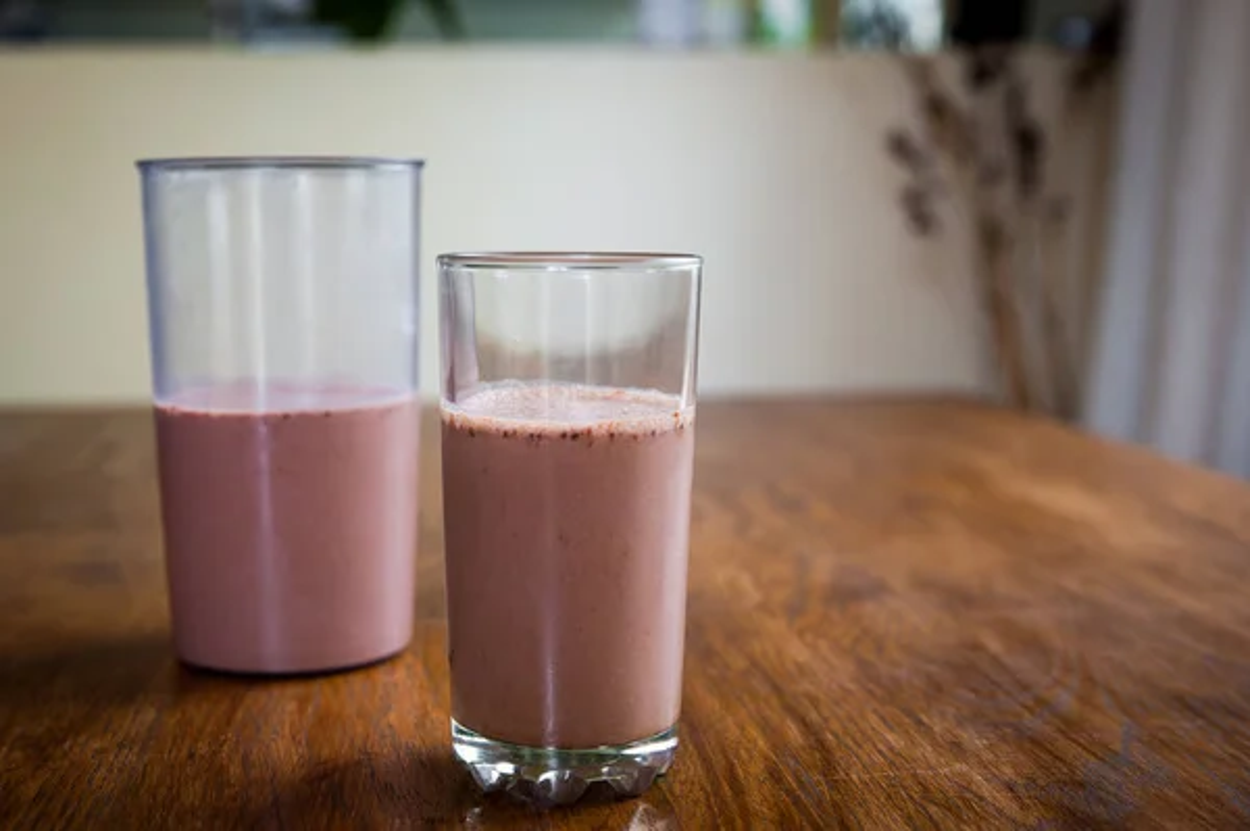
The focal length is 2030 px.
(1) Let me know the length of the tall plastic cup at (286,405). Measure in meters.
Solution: approximately 0.151 m
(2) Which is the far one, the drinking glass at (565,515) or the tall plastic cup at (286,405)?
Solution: the tall plastic cup
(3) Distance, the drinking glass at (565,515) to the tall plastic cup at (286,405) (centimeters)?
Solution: approximately 12.7 cm
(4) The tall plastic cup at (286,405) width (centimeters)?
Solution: approximately 7.6 cm
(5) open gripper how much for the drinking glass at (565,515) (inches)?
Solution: approximately 2.4 in
